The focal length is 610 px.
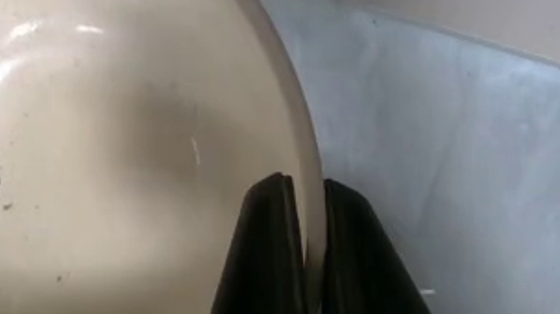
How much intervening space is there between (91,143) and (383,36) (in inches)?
18.96

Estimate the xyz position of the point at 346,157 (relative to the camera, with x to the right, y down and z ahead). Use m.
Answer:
(0.067, 0.002, 0.629)

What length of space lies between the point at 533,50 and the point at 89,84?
0.409 metres

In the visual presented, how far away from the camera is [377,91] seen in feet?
2.050

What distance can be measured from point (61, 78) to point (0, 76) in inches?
0.79

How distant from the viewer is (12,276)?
191 mm

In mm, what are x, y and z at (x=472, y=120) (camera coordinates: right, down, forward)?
(189, -35, 609)

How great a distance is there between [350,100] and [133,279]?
470 millimetres

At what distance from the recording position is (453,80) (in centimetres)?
61.3

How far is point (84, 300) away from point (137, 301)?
0.063ft

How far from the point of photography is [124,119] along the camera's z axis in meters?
0.178

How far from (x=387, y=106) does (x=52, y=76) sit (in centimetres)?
47.6

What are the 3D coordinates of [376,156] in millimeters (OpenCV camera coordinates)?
(97, 0, 624)

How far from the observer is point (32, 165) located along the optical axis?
0.189 meters

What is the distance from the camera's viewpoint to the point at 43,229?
0.191 m

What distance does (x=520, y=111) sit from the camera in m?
0.602

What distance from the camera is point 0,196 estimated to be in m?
0.192

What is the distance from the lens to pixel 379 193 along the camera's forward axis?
24.57 inches
